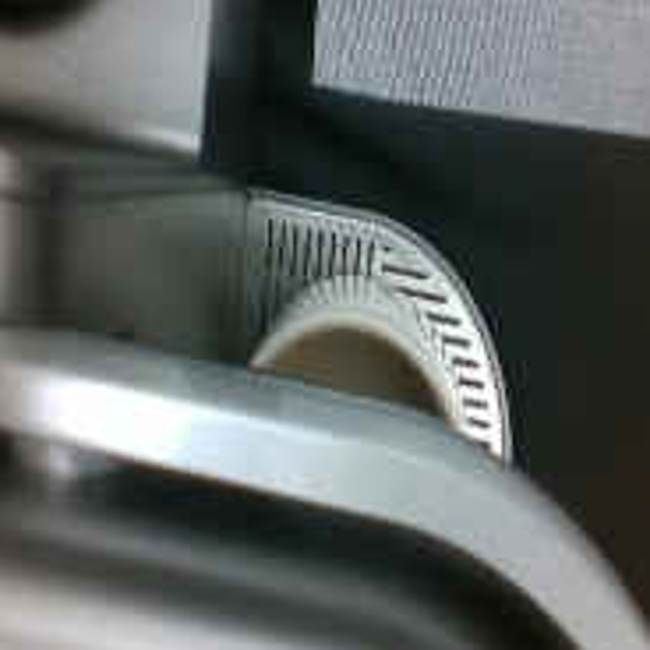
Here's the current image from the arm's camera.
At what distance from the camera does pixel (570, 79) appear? It's 39.9 centimeters away.
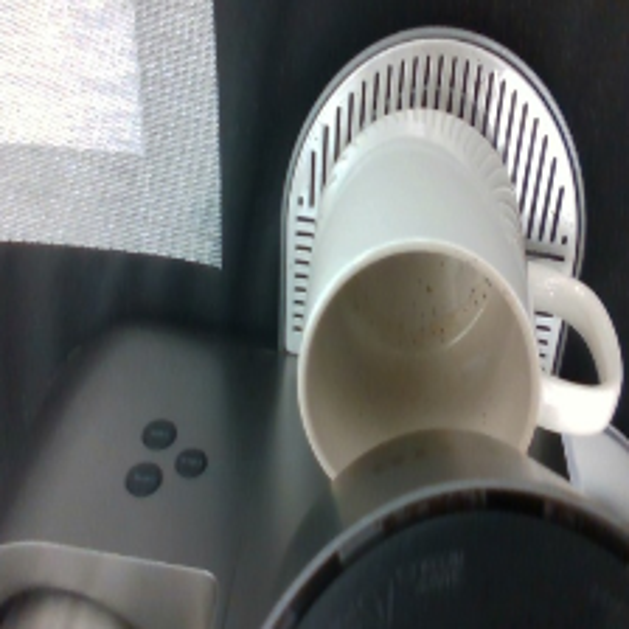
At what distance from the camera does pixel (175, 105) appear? It's 36.3 centimeters away.
